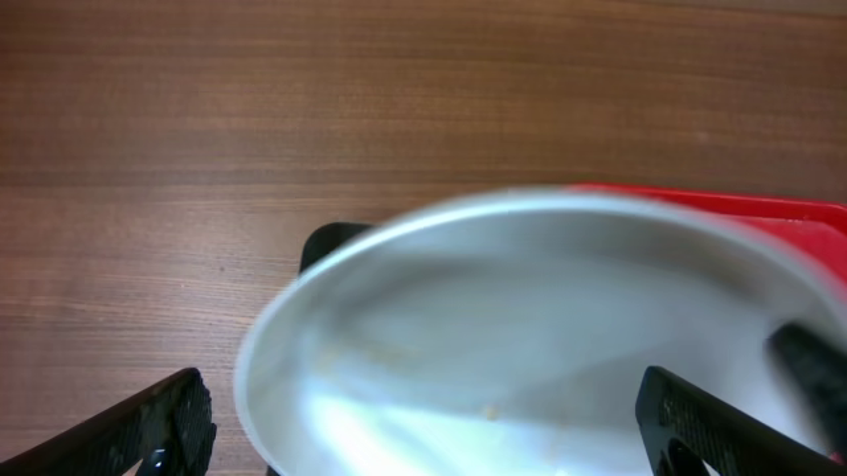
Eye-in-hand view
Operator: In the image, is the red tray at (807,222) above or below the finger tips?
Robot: In the image, the red tray at (807,222) is above the finger tips.
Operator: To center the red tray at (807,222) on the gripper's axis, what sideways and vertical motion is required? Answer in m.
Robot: The sideways and vertical offset from the gripper's axis to the red tray at (807,222) is 0.34 meters right and 0.08 meters down.
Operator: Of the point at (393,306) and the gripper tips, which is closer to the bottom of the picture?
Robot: The gripper tips are nearer the bottom of the picture than the point at (393,306).
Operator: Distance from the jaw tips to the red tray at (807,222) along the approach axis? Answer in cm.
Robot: About 28 centimeters, forward only.
